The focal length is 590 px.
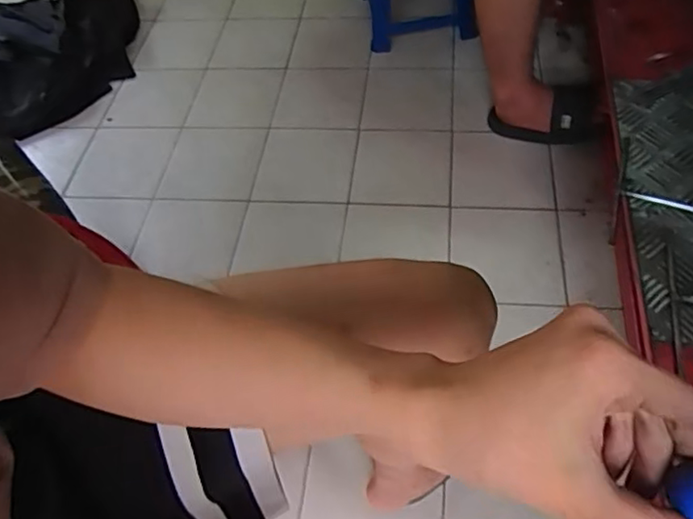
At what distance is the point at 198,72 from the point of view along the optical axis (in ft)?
4.725

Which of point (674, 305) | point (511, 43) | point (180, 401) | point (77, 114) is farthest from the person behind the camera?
point (77, 114)

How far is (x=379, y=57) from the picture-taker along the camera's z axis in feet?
4.556

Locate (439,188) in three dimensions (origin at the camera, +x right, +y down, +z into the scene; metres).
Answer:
(0.188, -0.147, 1.164)

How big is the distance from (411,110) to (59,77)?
0.856 metres

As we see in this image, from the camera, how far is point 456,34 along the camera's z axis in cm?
137.7

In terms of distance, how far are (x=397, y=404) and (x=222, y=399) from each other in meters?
0.108

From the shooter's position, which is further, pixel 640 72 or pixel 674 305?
pixel 640 72

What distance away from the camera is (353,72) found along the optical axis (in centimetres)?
137.8

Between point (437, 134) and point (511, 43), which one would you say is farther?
point (437, 134)

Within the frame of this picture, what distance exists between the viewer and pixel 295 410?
31.7cm

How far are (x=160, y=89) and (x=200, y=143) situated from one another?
0.716 ft

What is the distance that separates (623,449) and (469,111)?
1063mm

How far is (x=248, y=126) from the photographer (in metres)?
1.307

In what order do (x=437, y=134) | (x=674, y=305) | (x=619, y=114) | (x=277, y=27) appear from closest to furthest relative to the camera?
(x=674, y=305) < (x=619, y=114) < (x=437, y=134) < (x=277, y=27)

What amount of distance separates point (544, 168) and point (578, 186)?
0.075 m

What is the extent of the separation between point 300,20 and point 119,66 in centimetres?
46.6

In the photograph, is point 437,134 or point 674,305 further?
point 437,134

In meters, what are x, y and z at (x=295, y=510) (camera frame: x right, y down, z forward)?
(-0.065, 0.338, 0.877)

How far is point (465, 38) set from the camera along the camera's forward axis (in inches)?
54.22

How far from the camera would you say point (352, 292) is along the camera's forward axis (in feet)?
1.480

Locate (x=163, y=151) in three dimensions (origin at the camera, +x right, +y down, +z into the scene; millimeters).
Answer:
(-397, -245, 1313)

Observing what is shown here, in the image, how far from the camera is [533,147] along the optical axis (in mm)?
1173
